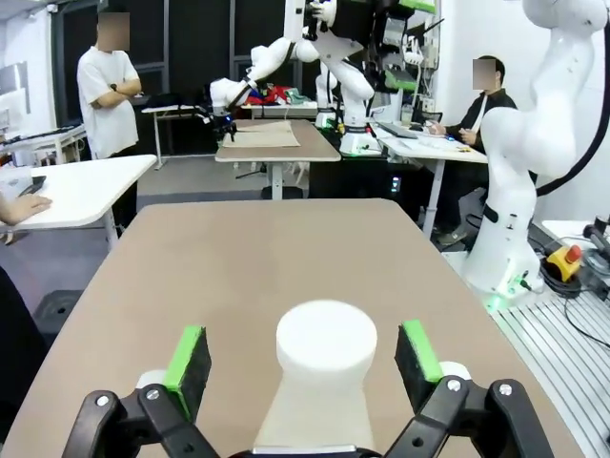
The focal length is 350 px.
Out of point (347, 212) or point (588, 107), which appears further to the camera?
point (588, 107)

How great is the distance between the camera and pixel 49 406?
0.26 m

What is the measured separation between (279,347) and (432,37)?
474.3cm

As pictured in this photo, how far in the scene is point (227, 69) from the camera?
4.03m

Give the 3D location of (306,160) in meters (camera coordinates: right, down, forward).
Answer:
(0.010, -0.334, 1.540)

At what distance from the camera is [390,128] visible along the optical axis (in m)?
2.11

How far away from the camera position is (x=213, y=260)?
544mm

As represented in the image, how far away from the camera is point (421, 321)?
0.42 metres

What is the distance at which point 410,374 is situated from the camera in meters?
0.12

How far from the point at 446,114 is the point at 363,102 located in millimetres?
2851

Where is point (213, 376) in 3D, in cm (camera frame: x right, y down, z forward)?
(-9.5, 15.0, 33.6)

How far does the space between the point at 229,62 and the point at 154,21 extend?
3.935ft

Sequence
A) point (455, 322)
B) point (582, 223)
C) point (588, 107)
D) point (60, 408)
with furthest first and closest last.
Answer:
point (588, 107), point (582, 223), point (455, 322), point (60, 408)

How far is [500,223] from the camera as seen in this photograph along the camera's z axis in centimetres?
62.3

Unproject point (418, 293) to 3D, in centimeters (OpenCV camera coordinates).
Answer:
(16.6, 8.5, 47.7)

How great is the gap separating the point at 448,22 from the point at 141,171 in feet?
13.53

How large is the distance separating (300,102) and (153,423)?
3787mm

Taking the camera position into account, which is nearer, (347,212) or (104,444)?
(104,444)

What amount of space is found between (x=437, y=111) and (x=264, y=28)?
246.0 cm

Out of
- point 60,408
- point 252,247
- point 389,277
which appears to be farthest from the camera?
point 252,247

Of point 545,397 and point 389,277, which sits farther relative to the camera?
point 389,277

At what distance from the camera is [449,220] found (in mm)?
2515

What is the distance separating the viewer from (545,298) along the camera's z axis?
2.151ft
